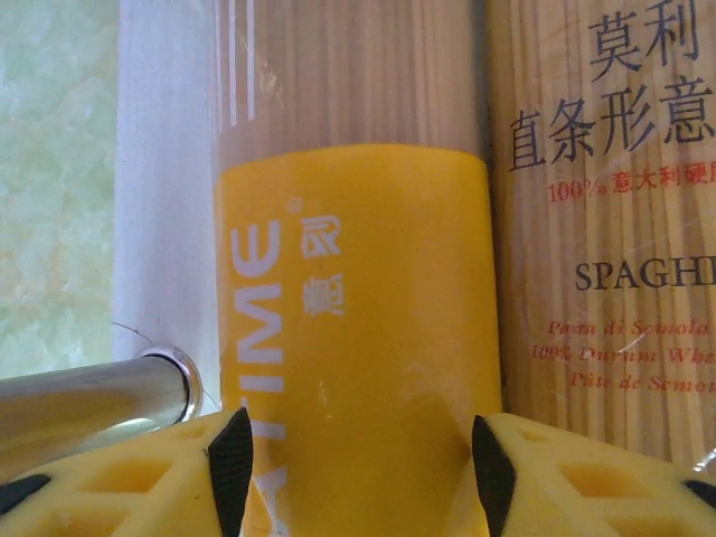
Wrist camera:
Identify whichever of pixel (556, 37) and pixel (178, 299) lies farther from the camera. pixel (178, 299)
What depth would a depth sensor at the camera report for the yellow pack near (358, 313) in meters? 0.095 m
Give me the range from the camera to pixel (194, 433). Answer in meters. 0.078 m
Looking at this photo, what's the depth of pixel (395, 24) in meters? 0.108 m
